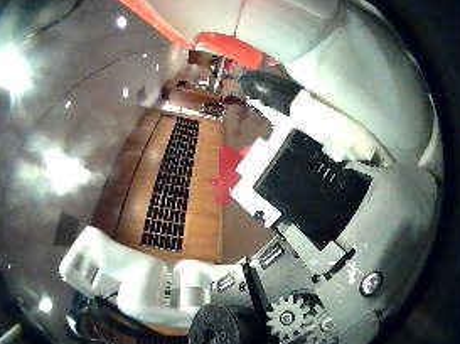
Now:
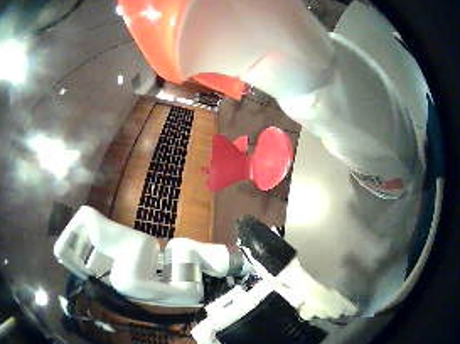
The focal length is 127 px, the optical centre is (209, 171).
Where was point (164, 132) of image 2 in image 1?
[170, 143]
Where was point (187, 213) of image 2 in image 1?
[196, 225]
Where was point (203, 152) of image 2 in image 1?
[209, 163]
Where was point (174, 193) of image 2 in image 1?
[182, 204]
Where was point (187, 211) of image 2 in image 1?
[195, 223]
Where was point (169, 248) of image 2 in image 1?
[177, 271]
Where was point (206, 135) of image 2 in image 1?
[212, 146]
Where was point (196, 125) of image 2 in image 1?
[202, 136]
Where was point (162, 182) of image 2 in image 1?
[170, 193]
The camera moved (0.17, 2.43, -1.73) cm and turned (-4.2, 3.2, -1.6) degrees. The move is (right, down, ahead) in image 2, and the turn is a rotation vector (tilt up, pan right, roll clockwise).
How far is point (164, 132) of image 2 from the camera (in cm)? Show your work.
In image 1: (170, 143)
Lens distortion: small
Corrected for the turn = (170, 143) rotated by (4.2, -3.2, 1.6) degrees = (162, 131)
Parallax in x = 162 - 164 = -2 px, too small to triangulate
Depth ≈ 322.2 cm
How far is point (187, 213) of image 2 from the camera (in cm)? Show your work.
In image 1: (196, 225)
Lens distortion: small
Corrected for the turn = (196, 225) rotated by (4.2, -3.2, 1.6) degrees = (188, 214)
Parallax in x = 188 - 187 = 1 px, too small to triangulate
Depth ≈ 267.7 cm
